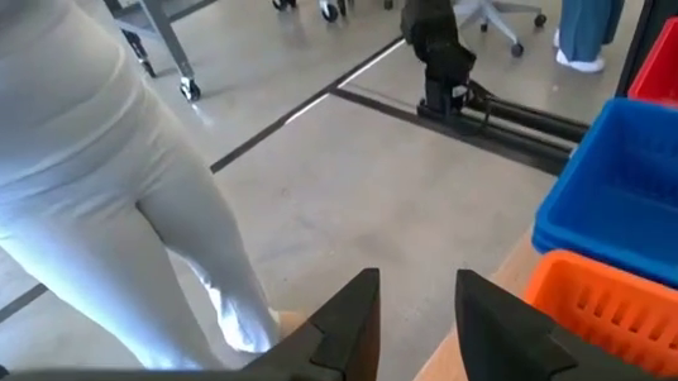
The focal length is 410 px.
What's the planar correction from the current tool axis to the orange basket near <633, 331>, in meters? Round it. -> Right 0.09 m and down 0.04 m.
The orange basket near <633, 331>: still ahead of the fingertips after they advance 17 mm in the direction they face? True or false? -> True.
